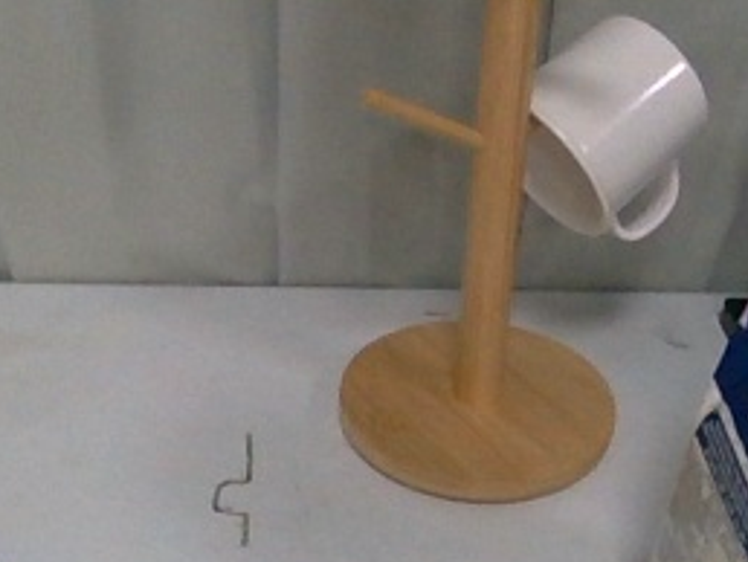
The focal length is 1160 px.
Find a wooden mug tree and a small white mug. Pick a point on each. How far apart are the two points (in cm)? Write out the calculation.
Wooden mug tree: at (474, 407), depth ≈ 51.6 cm
Small white mug: at (616, 102), depth ≈ 45.5 cm
Offset in the image plane ≈ 13.5 cm
Depth offset = 51.6 − 45.5 = 6.1 cm
Straight-line distance = √(offset in the image plane² + depth offset²) = √(13.5² + 6.1²) = 14.8 cm
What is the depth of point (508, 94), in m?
0.44
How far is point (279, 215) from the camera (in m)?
0.59
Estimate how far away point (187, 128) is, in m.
0.56
